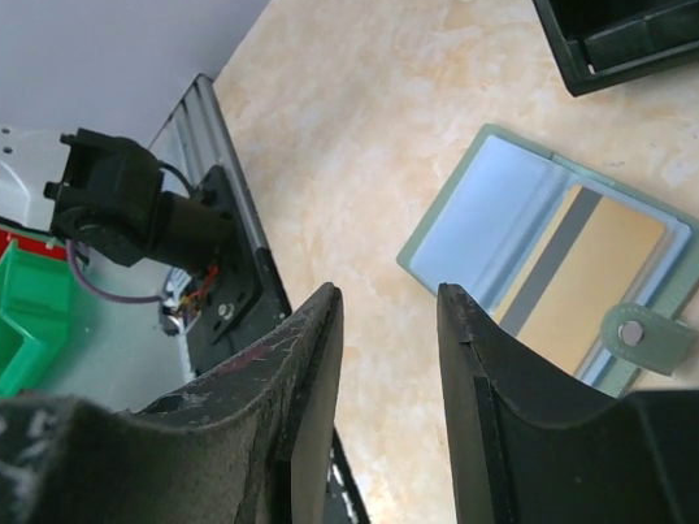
### How far ahead of the fingertips is the tan-gold credit card, measured along the gripper's pointing direction? Measure in mm.
78 mm

### How far left or right should I steer the arm to line up with the tan-gold credit card? Measure in mm.
right 93 mm

